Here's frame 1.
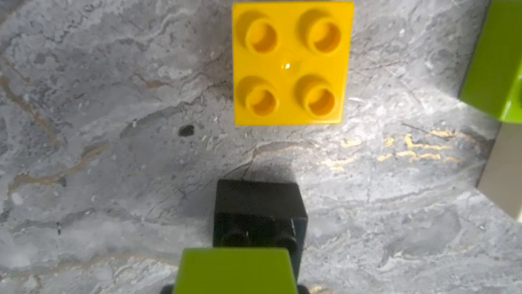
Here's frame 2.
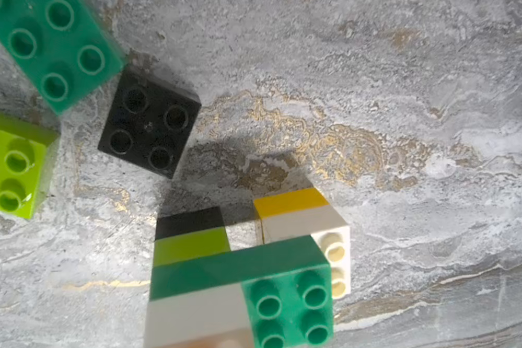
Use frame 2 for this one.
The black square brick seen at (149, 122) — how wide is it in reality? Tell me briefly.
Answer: 3.1 centimetres wide.
